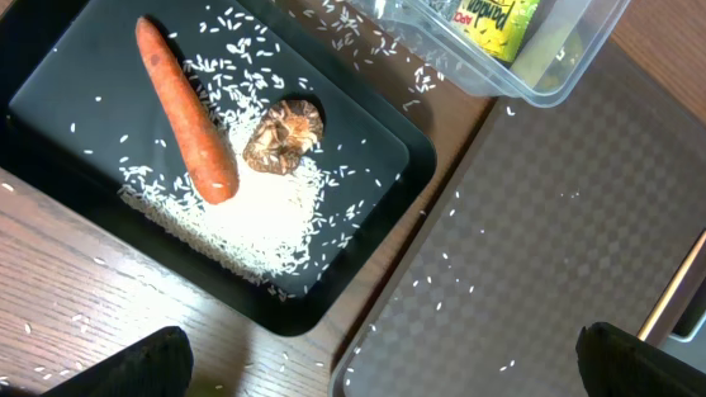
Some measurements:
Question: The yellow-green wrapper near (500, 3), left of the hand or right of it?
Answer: Right.

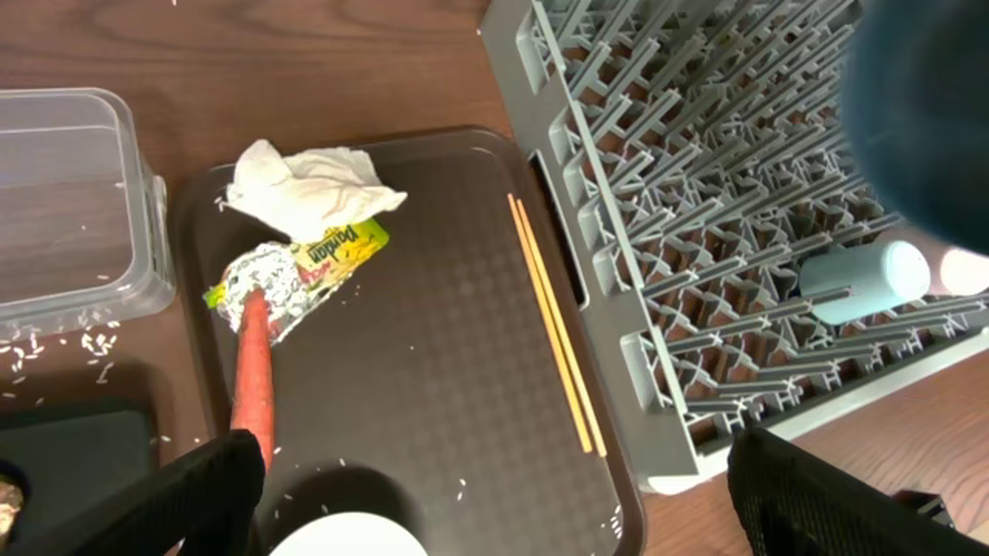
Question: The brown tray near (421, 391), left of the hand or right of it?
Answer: Left.

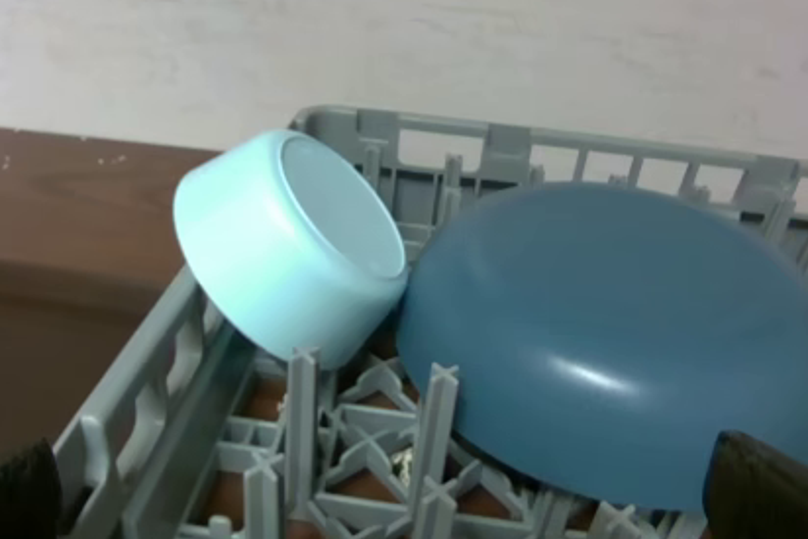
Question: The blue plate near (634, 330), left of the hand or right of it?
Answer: Right.

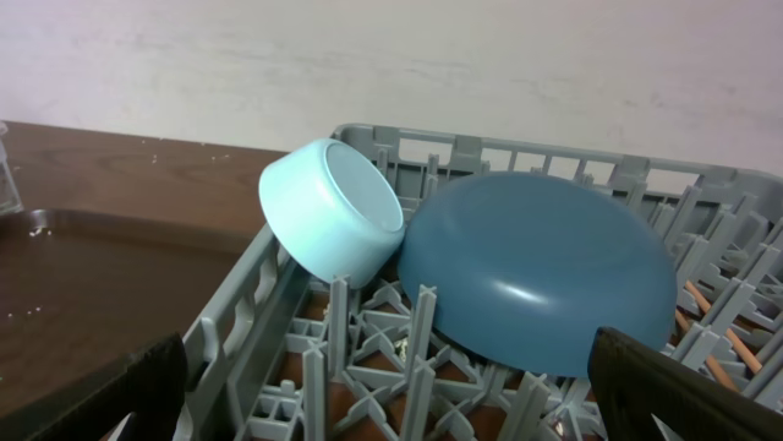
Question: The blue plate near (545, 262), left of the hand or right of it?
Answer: Right.

